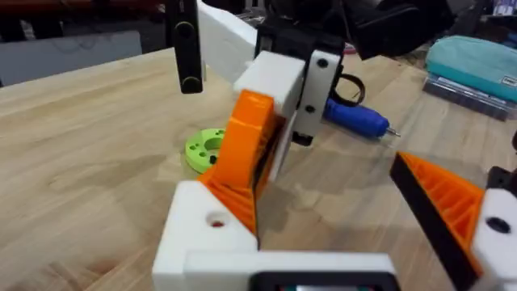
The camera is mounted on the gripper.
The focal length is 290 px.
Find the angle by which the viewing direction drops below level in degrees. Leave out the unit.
37
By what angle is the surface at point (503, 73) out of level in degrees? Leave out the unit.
45
